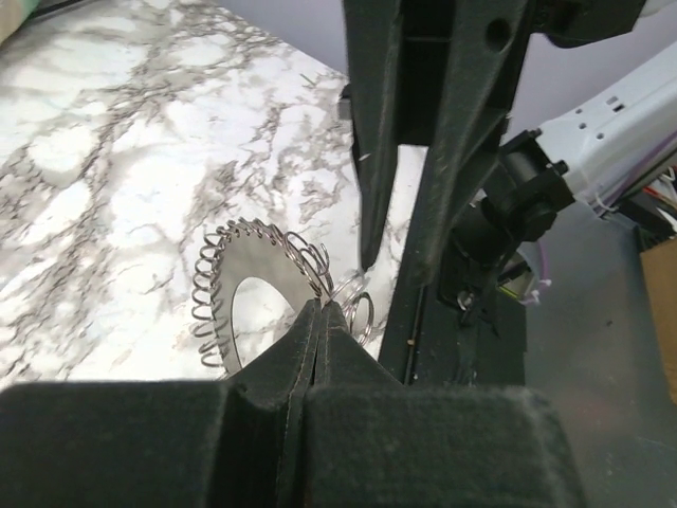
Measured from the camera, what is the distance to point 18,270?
0.29 m

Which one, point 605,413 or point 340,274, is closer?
point 340,274

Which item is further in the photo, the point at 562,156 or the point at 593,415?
the point at 593,415

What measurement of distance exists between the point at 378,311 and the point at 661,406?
367 mm

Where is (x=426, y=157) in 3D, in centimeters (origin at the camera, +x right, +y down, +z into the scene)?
(11.5, -13.7, 55.6)

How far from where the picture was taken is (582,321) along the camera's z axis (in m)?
0.52

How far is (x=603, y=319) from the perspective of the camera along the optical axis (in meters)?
0.54

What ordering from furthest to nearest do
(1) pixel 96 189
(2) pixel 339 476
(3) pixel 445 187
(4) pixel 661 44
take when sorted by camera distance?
(4) pixel 661 44, (1) pixel 96 189, (3) pixel 445 187, (2) pixel 339 476

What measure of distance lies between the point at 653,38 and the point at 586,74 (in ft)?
0.27

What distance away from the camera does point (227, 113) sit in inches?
19.02

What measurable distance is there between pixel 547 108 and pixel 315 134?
395 mm

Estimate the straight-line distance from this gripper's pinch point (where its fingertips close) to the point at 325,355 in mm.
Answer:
54

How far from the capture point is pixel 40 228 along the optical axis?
316 mm

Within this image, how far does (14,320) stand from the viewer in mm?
273

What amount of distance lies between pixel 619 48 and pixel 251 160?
54.3 centimetres

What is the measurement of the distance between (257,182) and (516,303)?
0.33m

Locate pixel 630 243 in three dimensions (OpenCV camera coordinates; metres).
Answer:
(0.486, -0.025, 0.688)

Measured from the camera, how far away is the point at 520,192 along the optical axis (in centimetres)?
39.4

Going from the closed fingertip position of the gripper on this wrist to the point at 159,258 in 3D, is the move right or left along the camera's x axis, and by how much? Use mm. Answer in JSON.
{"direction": "left", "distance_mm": 144}

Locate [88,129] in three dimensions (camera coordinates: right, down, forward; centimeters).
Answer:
(-24.0, -12.3, 38.9)

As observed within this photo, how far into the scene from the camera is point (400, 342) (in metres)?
0.39

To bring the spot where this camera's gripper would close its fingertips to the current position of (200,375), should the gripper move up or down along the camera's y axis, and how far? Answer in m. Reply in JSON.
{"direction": "down", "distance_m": 0.066}

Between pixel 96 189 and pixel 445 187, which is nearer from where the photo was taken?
pixel 445 187

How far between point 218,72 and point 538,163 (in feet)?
1.30

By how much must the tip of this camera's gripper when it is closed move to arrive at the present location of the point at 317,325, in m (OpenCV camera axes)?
(0.000, 0.000, -0.030)

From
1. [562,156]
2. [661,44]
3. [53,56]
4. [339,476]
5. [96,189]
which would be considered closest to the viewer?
[339,476]

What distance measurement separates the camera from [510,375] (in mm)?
416
